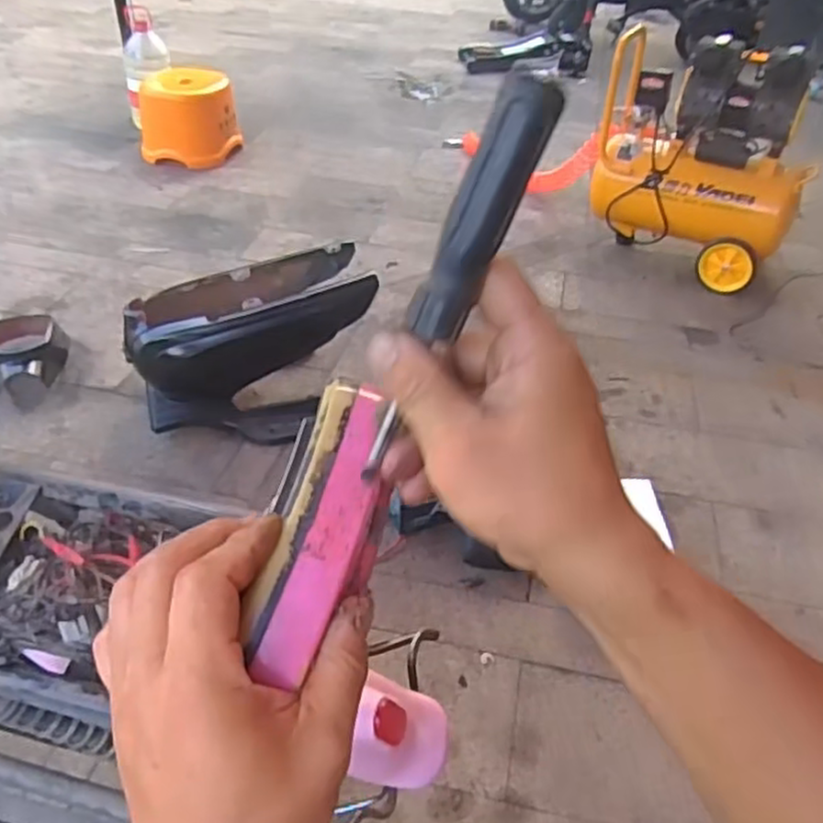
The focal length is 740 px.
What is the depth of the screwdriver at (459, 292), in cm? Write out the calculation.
Opposite edges: (542, 76), (363, 474)
Actual size across the view ≈ 15.8 cm
Apparent size = √((542 − 363)² + (474 − 76)²) = 436 px
Distance = focal length × actual size ÷ apparent size = 740 × 15.8 ÷ 436 = 26.8 cm
